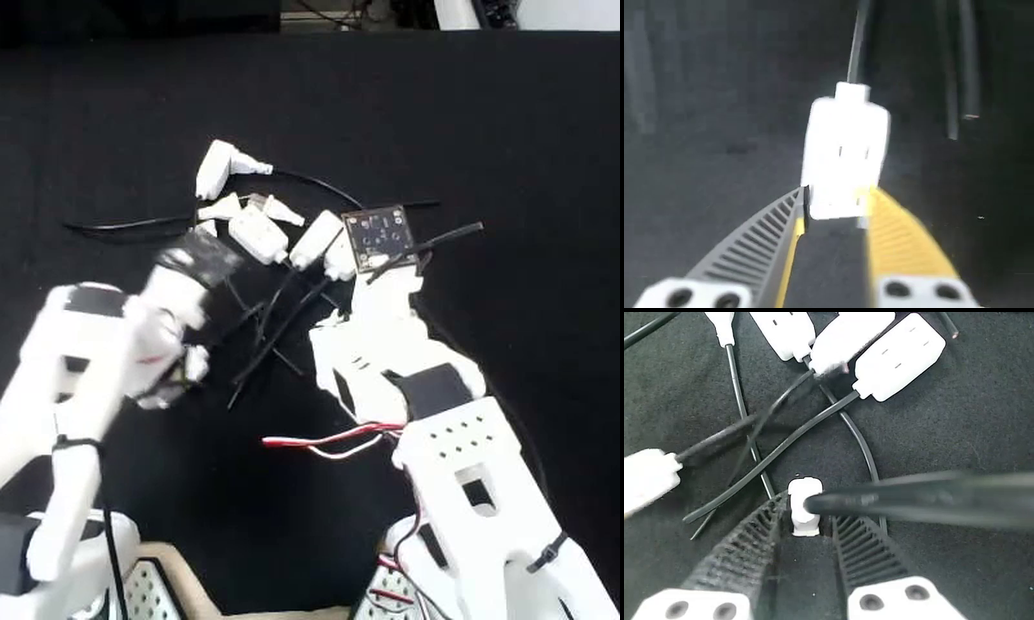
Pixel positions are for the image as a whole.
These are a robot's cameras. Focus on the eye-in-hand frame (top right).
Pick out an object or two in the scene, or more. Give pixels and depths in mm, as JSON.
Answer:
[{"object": "white socket", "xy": [845, 151], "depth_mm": 119}]

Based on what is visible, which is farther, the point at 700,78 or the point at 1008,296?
the point at 1008,296

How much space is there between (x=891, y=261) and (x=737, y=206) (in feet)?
0.315

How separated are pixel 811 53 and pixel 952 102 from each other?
2.59 inches

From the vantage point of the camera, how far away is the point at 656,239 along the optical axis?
0.543 ft

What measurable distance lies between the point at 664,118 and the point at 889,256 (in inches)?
4.64

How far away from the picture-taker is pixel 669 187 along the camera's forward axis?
0.502ft

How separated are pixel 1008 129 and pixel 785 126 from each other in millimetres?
101

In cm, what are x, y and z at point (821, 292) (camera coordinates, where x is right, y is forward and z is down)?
(0.0, 17.3, 8.4)

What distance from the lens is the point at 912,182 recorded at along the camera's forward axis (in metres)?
0.144

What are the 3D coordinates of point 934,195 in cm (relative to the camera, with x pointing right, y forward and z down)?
(5.7, 14.6, 2.2)

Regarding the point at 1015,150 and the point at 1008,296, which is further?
the point at 1008,296

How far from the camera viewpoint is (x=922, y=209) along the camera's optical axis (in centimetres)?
14.9

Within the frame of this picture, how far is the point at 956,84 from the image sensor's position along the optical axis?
4.99 inches

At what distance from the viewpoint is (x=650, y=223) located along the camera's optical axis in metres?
0.162

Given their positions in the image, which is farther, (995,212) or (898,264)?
(995,212)

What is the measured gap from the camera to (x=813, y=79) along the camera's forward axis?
12.9 cm

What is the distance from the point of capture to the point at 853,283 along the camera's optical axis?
169 mm
